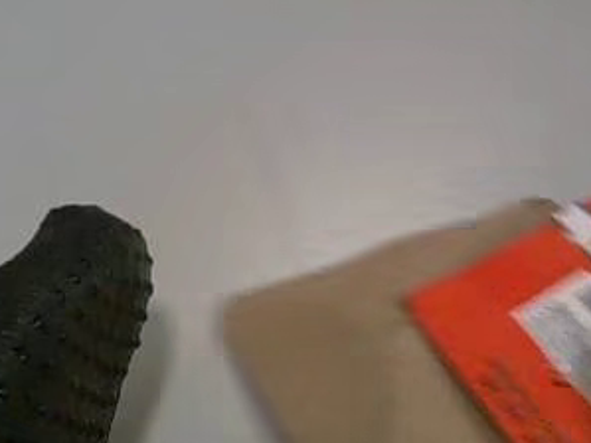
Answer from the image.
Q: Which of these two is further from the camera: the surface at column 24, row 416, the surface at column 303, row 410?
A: The surface at column 303, row 410
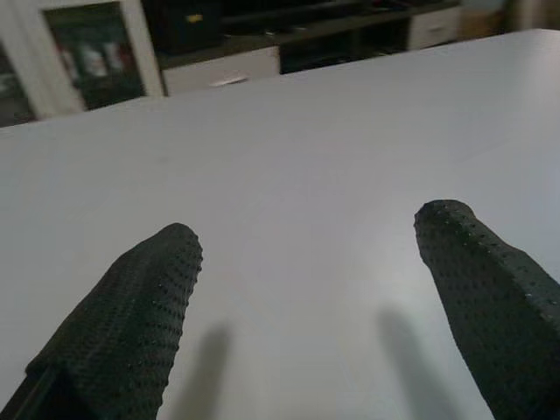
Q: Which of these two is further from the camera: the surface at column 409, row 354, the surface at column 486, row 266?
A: The surface at column 409, row 354
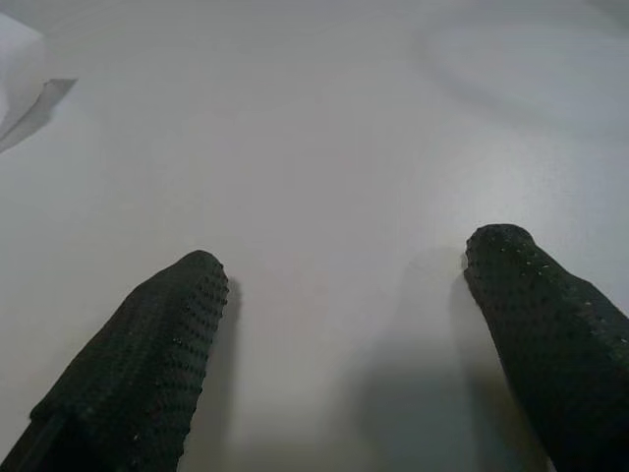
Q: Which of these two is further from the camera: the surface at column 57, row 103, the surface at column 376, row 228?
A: The surface at column 57, row 103
